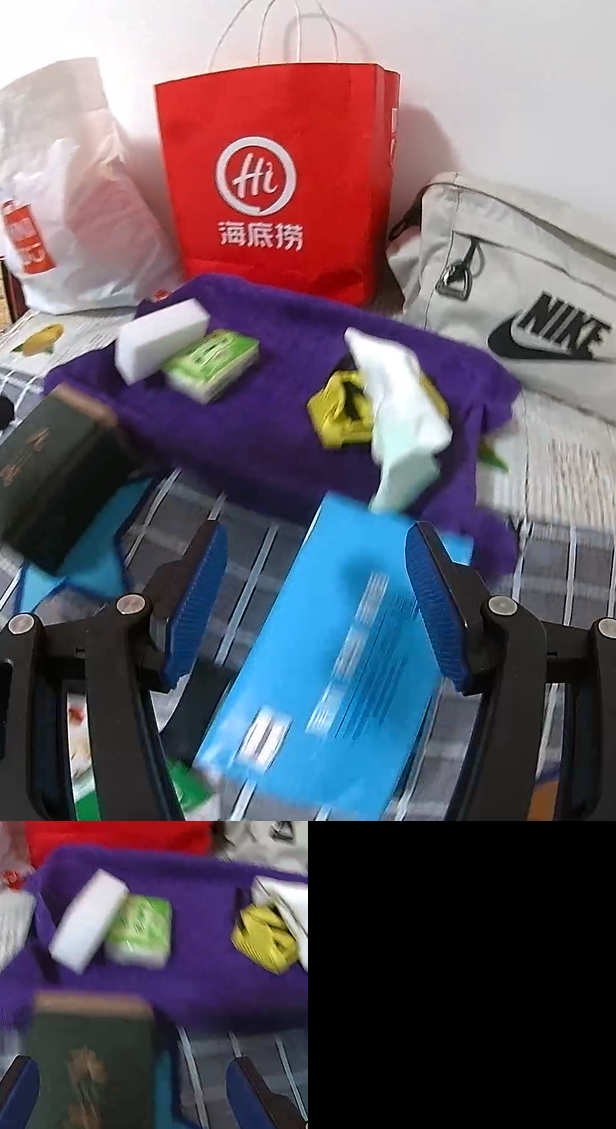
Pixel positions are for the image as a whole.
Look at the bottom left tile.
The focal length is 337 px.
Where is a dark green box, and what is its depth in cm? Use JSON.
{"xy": [92, 1099], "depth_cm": 17.2}
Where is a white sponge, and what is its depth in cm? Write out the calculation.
Location: (86, 921)
Edge pixels: (67, 909), (107, 932)
Size in pixels = √((107 - 67)² + (932 - 909)²) = 46 px
True size ≈ 3.7 cm
Depth = focal length · true size / size in pixels = 337 · 3.7 / 46 = 27.1 cm
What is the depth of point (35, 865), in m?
0.391
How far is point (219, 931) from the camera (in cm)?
34.4
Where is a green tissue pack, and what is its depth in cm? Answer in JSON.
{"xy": [141, 929], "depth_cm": 29.9}
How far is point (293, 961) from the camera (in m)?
0.318
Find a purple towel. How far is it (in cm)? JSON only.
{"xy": [193, 973], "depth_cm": 30.4}
